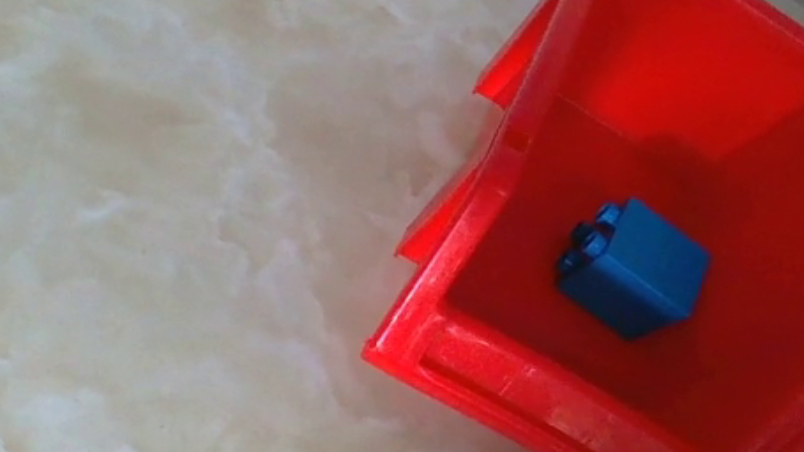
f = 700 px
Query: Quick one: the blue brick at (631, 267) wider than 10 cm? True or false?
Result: false
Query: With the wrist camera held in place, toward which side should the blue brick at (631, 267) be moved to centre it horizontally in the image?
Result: left
